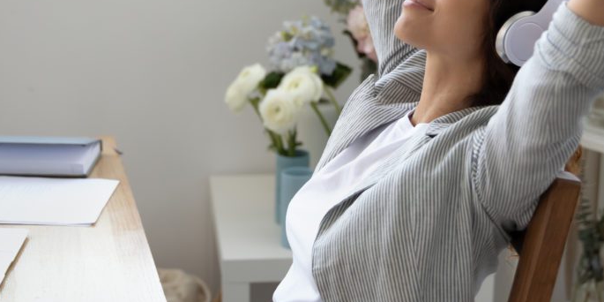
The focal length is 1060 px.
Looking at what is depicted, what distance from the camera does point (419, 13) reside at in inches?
47.7

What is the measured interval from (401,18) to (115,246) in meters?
0.51

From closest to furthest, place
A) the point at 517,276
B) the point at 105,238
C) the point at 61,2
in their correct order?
1. the point at 517,276
2. the point at 105,238
3. the point at 61,2

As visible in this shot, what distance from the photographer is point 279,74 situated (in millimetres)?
2211

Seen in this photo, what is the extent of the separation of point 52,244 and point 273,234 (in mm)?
781

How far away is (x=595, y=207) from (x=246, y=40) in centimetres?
92

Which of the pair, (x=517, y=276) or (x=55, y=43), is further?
(x=55, y=43)

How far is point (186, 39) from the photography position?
7.84ft

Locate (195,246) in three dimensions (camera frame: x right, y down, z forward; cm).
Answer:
(-26, 23, 253)

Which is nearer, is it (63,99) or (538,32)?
(538,32)

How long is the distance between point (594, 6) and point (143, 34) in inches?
61.3

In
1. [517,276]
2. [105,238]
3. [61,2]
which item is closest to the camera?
[517,276]

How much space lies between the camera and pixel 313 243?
123 centimetres

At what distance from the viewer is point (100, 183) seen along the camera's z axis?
1701 mm

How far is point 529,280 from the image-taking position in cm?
104

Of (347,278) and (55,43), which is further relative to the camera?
(55,43)

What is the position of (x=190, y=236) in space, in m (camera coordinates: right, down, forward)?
(-0.27, 0.20, 2.52)

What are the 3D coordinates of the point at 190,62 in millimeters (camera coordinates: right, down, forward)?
(-253, -202, 2403)

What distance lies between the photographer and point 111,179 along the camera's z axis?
1.73 m

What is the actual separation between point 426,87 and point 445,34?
96 millimetres

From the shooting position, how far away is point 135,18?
2351 millimetres

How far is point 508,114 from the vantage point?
3.36ft

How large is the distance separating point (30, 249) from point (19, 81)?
0.99m
